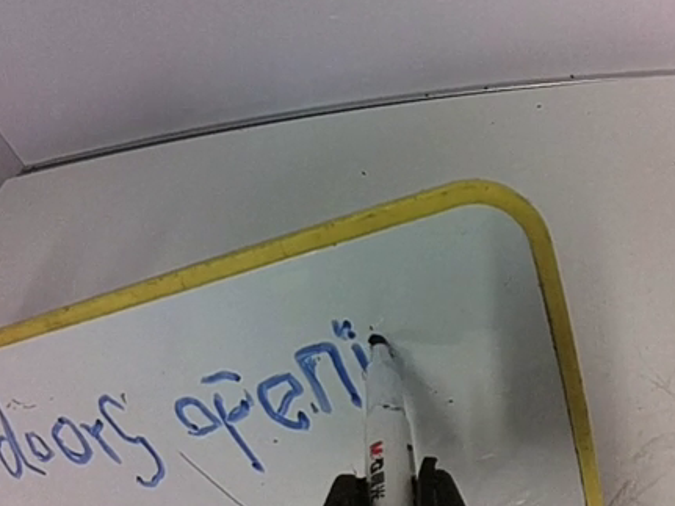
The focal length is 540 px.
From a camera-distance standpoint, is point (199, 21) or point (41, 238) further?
point (41, 238)

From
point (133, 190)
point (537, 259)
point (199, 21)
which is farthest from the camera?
point (133, 190)

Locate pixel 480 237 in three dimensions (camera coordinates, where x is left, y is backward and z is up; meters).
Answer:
(-0.036, -0.133, 0.004)

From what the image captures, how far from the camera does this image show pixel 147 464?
0.169m

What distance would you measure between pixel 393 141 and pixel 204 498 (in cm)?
38.1

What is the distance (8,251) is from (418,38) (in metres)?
0.570

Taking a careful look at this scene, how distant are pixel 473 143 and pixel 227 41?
0.306m

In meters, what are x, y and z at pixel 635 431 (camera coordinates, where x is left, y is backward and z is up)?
(-0.160, -0.253, -0.100)

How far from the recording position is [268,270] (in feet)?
0.470

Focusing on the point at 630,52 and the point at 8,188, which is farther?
the point at 8,188

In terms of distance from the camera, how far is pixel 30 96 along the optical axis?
70.9 cm

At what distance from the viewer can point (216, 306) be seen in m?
0.148

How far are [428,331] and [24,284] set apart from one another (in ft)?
1.870

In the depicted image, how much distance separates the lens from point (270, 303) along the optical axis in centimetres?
14.6

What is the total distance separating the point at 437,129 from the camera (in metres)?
0.479

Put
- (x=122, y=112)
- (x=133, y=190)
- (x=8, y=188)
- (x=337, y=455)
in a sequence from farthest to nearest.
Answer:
(x=8, y=188), (x=122, y=112), (x=133, y=190), (x=337, y=455)

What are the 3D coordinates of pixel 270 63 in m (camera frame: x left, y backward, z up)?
(0.078, -0.581, 0.212)

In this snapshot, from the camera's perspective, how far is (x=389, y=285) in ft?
0.458

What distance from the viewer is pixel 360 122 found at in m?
0.523

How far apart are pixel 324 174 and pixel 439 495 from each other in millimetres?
427

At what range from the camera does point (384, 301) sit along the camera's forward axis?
0.463 feet

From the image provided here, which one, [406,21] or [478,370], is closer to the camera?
[478,370]

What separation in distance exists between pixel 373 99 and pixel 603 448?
0.444 meters
